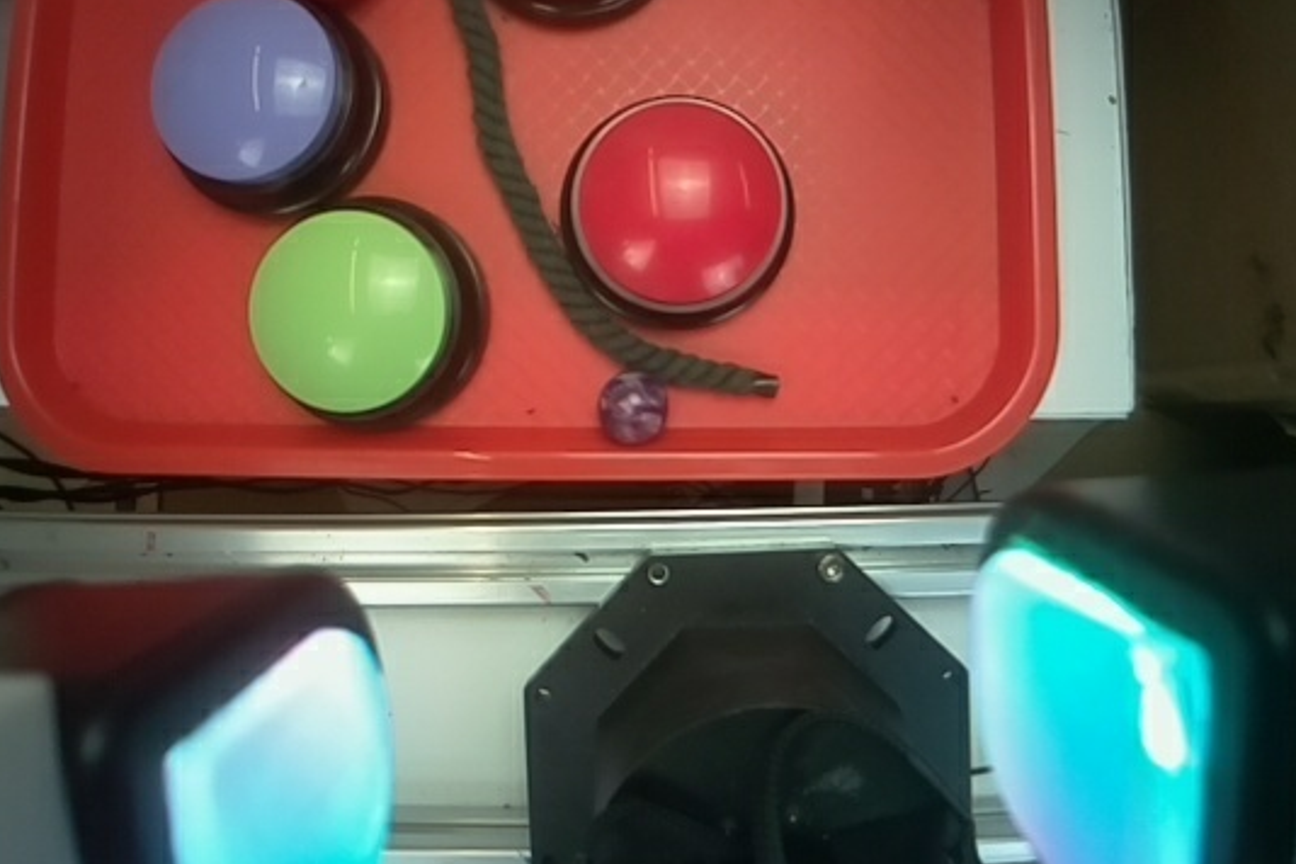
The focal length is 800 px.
the green-topped button located at [353, 309], width
Report lengths in metres.
=> around 0.079 m
For my lab report, what is the width of the red button located at [680, 202], in metres?
=> around 0.079 m
Would a 0.01 m slot accommodate the small purple ball widthwise?
=> no
As seen in the photo, which lies farther from the camera: the green-topped button located at [353, 309] or the red tray?
=> the red tray
Judging from the image, how far is the blue-topped button located at [248, 88] from the green-topped button located at [353, 309], in metres?
=> around 0.086 m
